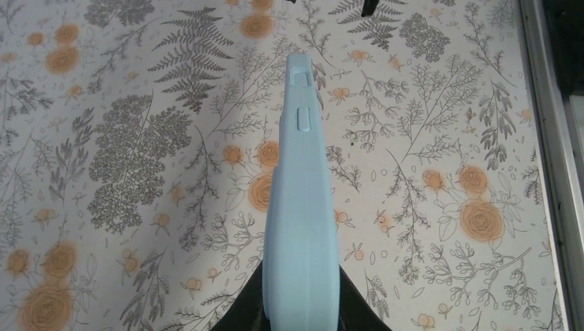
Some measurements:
Need to know if point (290, 143) is further from the camera than point (201, 185). Return JSON.
Answer: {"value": false}
Is the case located at (301, 207) out past 1 inch from the camera? Return JSON.
Answer: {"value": true}
Depth reading at point (531, 236) in inches? No need to be exact. Return JSON.
Answer: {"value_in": 11}
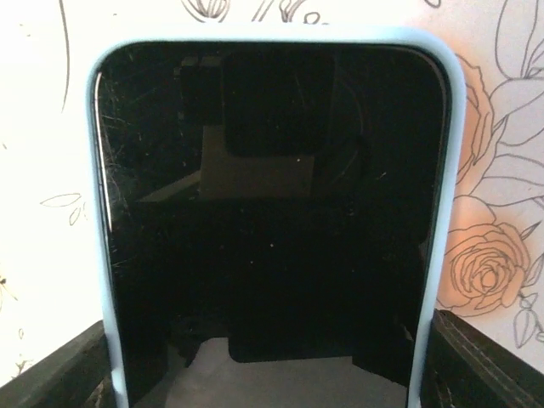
Is the light-blue case located at (439, 212) out past 1 inch from the camera? Return JSON.
Answer: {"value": true}
Depth reading at the black phone located at (269, 187) in inches? No need to be exact. Return JSON.
Answer: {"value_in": 3}
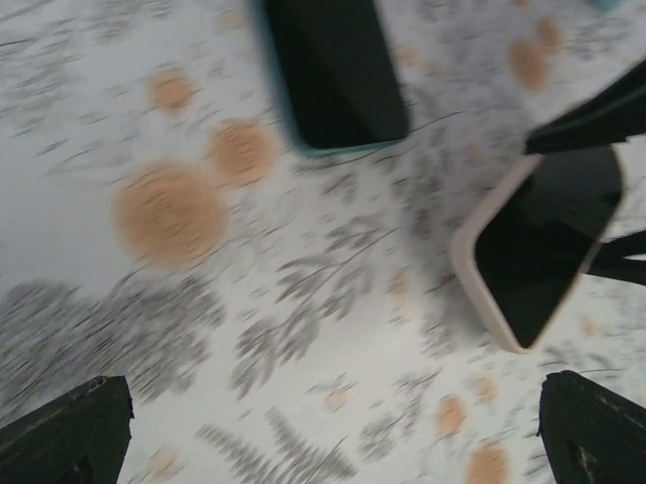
Is the teal case located at (335, 71) out past 20 inches from the camera? Return JSON.
Answer: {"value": false}
Depth reading at point (76, 116) in inches? No need to be exact. Return JSON.
Answer: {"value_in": 6}
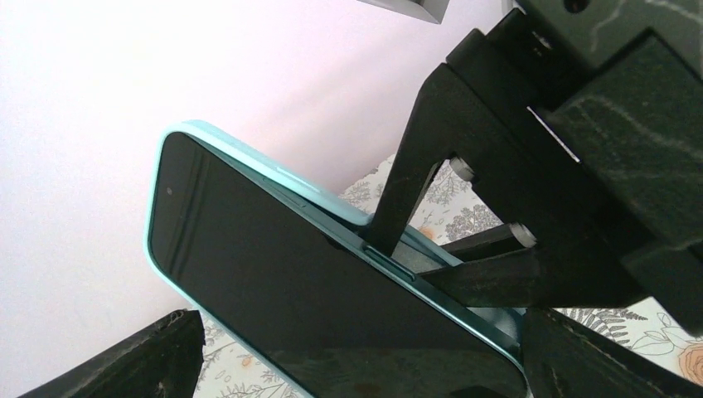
Is point (170, 173) out past 10 inches from the camera? Return JSON.
Answer: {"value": false}
Depth reading at the light blue case located at (273, 172) in inches? No need to be exact. Return JSON.
Answer: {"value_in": 5}
